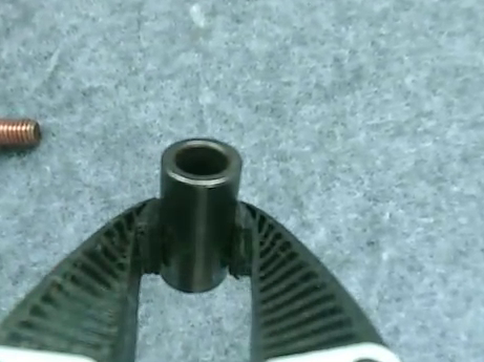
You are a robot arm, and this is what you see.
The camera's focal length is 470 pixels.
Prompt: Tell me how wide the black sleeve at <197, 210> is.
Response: 1.7 cm

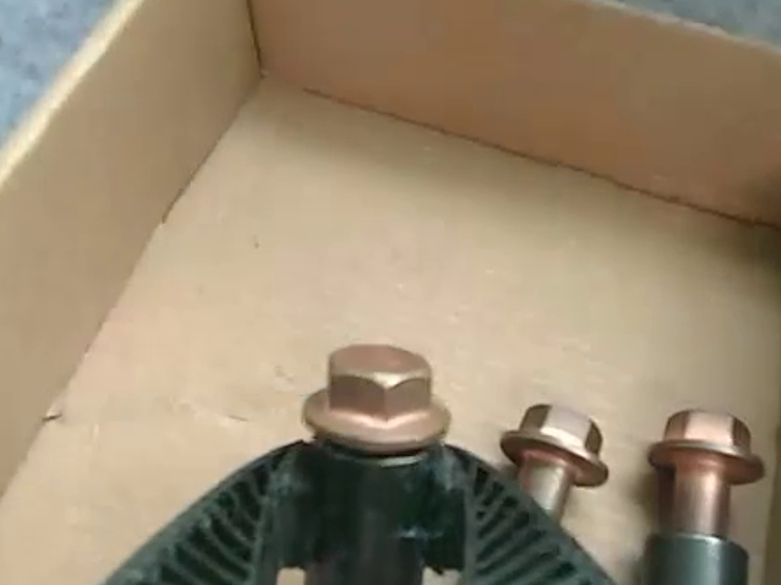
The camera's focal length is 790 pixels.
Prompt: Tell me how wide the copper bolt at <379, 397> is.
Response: 1.8 cm

